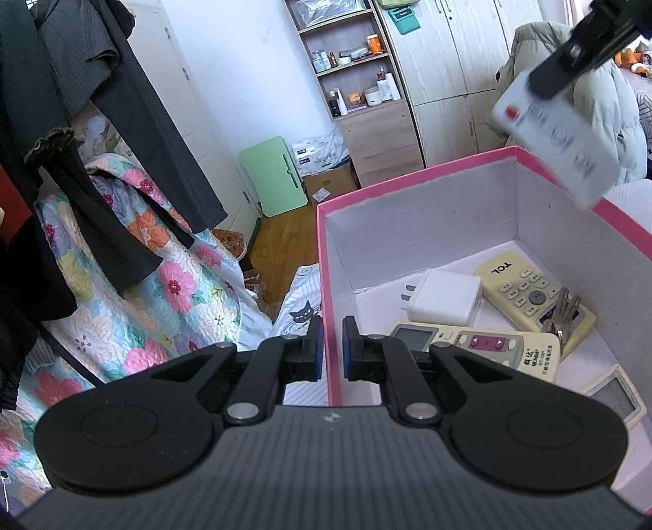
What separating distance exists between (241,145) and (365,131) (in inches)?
37.32

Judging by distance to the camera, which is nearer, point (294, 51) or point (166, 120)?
point (166, 120)

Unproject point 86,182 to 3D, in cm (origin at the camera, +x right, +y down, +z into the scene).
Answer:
(-64.9, -18.4, 60.3)

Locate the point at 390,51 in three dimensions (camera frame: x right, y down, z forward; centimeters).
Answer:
(35.6, -115.5, 145.4)

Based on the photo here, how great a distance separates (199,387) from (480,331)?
0.189 m

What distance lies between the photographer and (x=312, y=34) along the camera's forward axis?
155.6cm

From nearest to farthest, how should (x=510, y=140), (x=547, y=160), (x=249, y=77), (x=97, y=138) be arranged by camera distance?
(x=547, y=160)
(x=97, y=138)
(x=510, y=140)
(x=249, y=77)

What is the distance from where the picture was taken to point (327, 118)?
76.95 inches

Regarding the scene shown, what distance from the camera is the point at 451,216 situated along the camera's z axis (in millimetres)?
270

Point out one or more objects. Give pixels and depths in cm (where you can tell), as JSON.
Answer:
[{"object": "puffy coat", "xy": [611, 115]}, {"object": "pink box", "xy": [408, 181], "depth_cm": 25.1}, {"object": "white charger", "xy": [444, 296], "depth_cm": 23.0}, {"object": "green folding table", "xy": [276, 176], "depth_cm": 225.0}, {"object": "cream TCL remote", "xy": [530, 291], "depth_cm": 21.5}, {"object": "floral quilt", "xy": [153, 316], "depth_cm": 72.7}]

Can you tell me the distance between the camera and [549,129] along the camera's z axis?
121mm

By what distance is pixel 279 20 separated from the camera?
5.050 feet

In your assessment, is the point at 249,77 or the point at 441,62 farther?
the point at 249,77

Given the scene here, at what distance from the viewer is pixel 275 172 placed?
223.1 centimetres

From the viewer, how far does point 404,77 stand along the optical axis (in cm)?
152.2

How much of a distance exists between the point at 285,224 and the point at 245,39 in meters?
1.379

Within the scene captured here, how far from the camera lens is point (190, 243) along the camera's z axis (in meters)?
0.935

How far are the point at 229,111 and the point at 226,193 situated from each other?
613mm
